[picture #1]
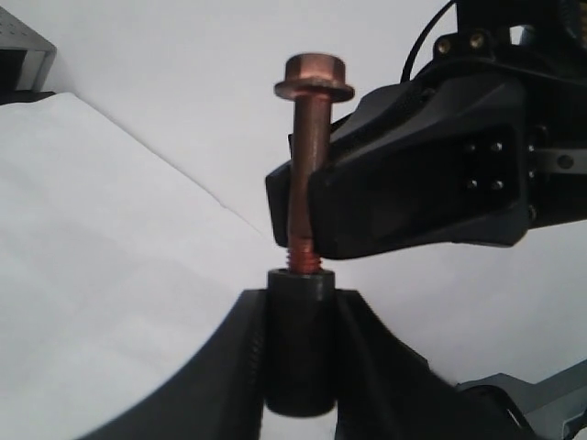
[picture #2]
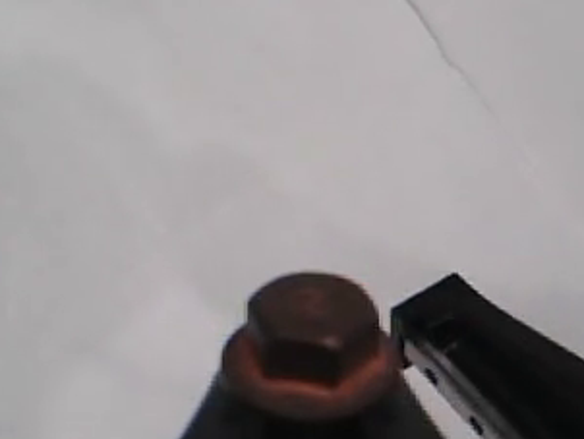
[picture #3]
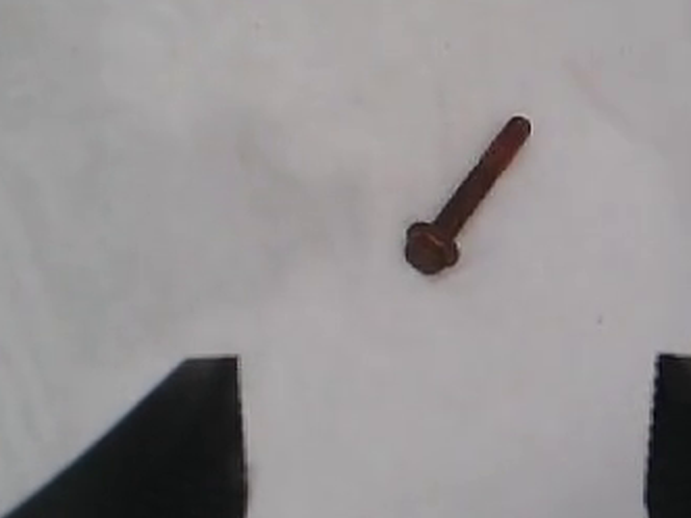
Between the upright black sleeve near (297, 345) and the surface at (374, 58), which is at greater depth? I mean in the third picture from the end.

Depth comparison of the upright black sleeve near (297, 345) and the surface at (374, 58): the farther is the surface at (374, 58).

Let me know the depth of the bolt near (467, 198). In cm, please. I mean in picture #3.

In camera coordinates, the bolt near (467, 198) has a depth of 34.2 cm.

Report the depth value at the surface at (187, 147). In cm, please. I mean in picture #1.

The surface at (187, 147) appears at a camera distance of 70.6 cm.

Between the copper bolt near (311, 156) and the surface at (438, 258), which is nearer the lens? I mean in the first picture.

Between the copper bolt near (311, 156) and the surface at (438, 258), the nearer to the camera turns out to be the copper bolt near (311, 156).

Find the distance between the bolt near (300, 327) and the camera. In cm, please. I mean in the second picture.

The bolt near (300, 327) has a depth from the camera of 10.0 cm.

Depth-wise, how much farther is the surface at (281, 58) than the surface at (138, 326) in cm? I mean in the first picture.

The range offset of the surface at (281, 58) beyond the surface at (138, 326) is 18.8 cm.

